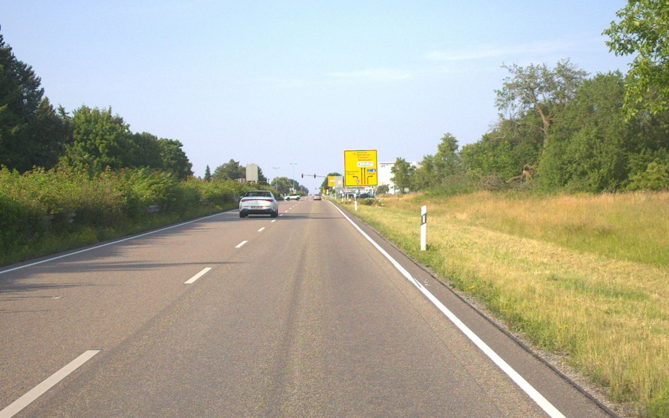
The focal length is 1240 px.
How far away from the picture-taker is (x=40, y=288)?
18.7 meters

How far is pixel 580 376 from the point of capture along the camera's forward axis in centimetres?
1058

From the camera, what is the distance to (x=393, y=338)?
12.8 meters

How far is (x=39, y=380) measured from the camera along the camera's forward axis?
9.82m

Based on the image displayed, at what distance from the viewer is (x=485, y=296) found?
714 inches

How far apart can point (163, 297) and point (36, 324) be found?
3498mm

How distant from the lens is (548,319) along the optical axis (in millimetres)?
13995

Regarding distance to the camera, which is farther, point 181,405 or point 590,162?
point 590,162

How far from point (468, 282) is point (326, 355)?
847 cm

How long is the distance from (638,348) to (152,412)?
5281 mm

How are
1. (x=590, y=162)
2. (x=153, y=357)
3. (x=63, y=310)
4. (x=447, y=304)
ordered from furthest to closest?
(x=590, y=162) > (x=447, y=304) > (x=63, y=310) > (x=153, y=357)

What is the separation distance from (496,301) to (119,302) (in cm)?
513

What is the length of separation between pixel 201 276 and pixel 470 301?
573 cm

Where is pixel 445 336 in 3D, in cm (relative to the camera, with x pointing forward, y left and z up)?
(1300, -116, -132)

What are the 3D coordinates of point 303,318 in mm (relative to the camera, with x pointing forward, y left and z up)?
(14684, 368, -1284)

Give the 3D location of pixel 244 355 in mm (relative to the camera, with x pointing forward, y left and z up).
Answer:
(11420, 826, -1340)

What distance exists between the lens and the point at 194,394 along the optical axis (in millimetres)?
9275

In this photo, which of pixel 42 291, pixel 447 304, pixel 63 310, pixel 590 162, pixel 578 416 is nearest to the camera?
pixel 578 416

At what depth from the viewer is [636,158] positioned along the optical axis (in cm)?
7815

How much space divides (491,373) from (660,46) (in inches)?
723

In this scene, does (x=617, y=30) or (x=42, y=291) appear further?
(x=617, y=30)

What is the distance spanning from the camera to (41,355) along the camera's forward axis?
1129 centimetres

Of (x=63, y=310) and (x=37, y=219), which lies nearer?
(x=63, y=310)
